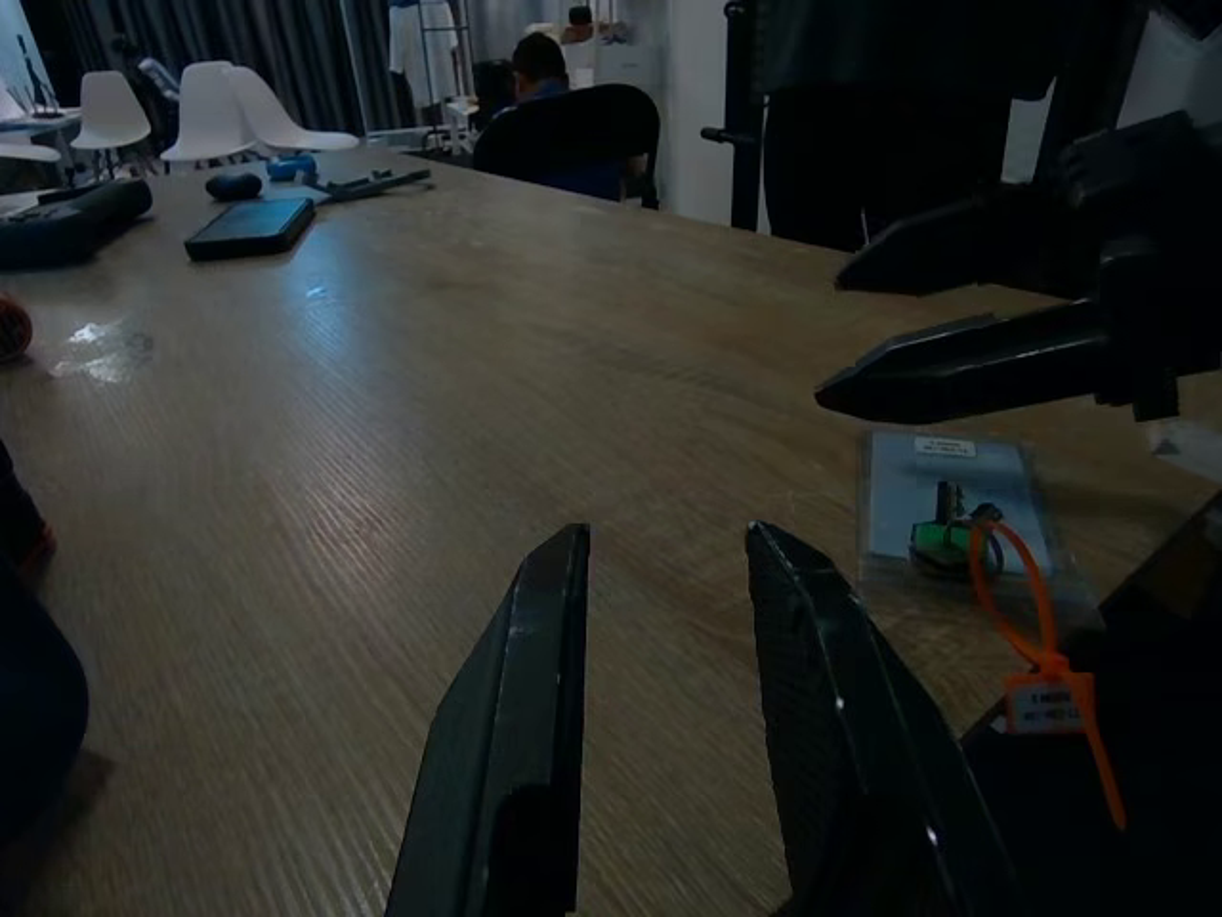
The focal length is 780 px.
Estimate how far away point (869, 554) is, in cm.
25.4
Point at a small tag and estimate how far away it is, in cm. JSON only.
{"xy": [1041, 707], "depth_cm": 19.1}
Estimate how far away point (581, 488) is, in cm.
29.6
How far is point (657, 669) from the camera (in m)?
0.211
